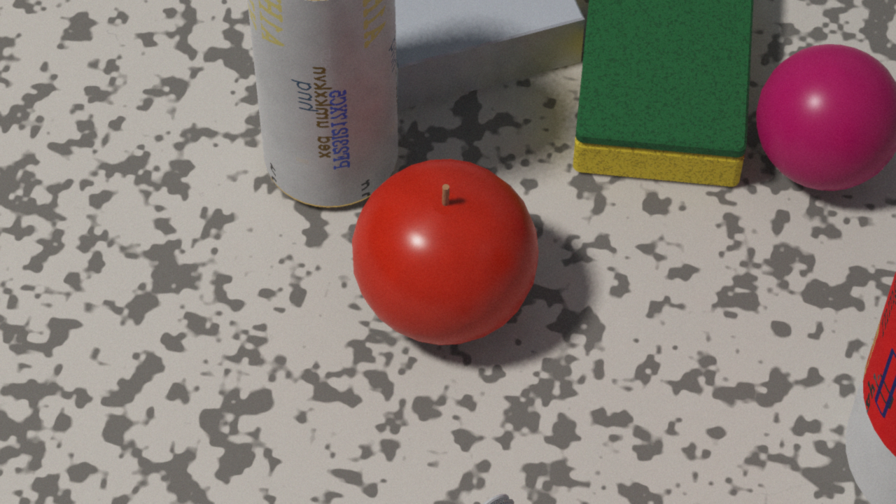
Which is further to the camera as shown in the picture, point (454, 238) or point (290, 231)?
point (290, 231)

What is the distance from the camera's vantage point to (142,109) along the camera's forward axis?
90.2 cm

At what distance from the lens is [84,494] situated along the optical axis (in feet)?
2.645

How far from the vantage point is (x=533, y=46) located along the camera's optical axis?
0.897 meters

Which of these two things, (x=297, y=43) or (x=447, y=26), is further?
(x=447, y=26)

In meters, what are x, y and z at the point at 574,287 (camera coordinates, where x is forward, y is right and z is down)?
(0.856, 0.048, 0.014)

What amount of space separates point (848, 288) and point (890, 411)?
4.17 inches

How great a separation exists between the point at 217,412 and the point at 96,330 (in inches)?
2.33

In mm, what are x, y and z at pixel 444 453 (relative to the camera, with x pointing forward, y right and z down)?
(816, -1, 74)

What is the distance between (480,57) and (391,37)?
0.279 ft

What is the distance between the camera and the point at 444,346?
84.1 cm

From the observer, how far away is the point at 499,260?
0.799 metres

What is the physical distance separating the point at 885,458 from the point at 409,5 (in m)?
0.266

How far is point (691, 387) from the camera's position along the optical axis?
832 millimetres

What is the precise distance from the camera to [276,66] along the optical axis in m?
0.806

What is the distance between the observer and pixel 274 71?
81.0 cm

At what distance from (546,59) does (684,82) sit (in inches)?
2.42

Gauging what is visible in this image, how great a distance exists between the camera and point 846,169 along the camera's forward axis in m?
0.848

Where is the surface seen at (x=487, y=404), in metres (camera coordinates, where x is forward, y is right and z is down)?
(0.828, 0.015, 0.056)

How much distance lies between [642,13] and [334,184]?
5.72 inches
